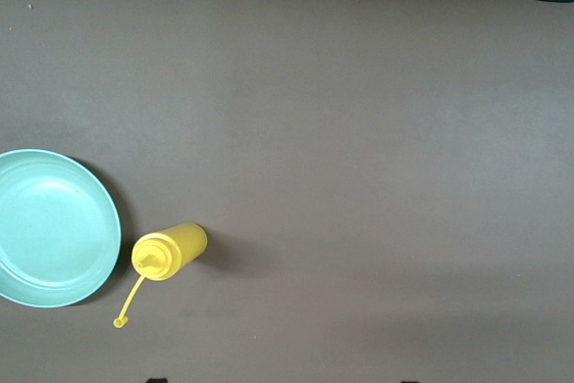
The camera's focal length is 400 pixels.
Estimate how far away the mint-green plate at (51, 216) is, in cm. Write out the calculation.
Real size ~ 19.5 cm
Edge pixels: (53, 152), (53, 306)
Size in the image = 306 - 152 = 154 px
Distance = focal length * real size / size in the image = 400 * 19.5 / 154 = 50.6 cm
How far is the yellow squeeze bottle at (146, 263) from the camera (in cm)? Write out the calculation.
Real size ~ 3.9 cm
Edge pixels: (133, 249), (161, 279)
Size in the image = sqrt((161 - 133)**2 + (279 - 249)**2) = 41 px
Distance = focal length * real size / size in the image = 400 * 3.9 / 41 = 38.0 cm
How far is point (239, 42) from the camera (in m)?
0.490
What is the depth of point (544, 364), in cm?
57.7
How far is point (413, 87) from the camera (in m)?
0.509
